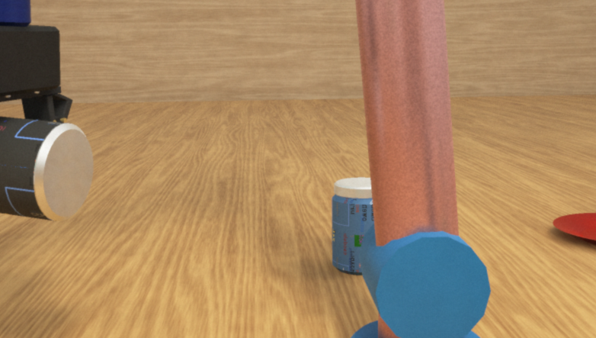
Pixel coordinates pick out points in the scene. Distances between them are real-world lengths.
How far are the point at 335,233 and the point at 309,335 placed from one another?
0.20 metres

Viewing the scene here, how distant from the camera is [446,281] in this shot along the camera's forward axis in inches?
20.19

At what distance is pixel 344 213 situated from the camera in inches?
32.87

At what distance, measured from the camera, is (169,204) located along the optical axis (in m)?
1.25

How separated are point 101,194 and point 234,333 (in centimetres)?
75.7

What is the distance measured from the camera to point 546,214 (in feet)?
3.77

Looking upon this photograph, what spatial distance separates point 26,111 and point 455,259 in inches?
14.16

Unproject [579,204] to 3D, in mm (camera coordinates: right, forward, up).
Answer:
(498, 1224, -62)

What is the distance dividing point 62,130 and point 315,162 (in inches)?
48.82

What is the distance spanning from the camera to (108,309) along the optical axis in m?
0.74

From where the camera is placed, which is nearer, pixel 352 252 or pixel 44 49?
pixel 44 49

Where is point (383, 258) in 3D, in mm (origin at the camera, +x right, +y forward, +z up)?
(65, 520, -67)

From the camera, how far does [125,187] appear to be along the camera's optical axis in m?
1.42

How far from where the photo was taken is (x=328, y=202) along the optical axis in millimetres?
1259

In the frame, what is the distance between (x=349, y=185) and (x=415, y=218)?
32.5 centimetres

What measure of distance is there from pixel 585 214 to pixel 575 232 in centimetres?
8.9

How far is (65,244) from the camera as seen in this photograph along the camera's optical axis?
99.8 centimetres

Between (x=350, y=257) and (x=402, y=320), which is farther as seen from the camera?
(x=350, y=257)

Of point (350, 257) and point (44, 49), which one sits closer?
point (44, 49)

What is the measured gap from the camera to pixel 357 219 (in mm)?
829

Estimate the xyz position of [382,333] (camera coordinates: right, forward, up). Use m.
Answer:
(0.068, 0.558, -0.133)
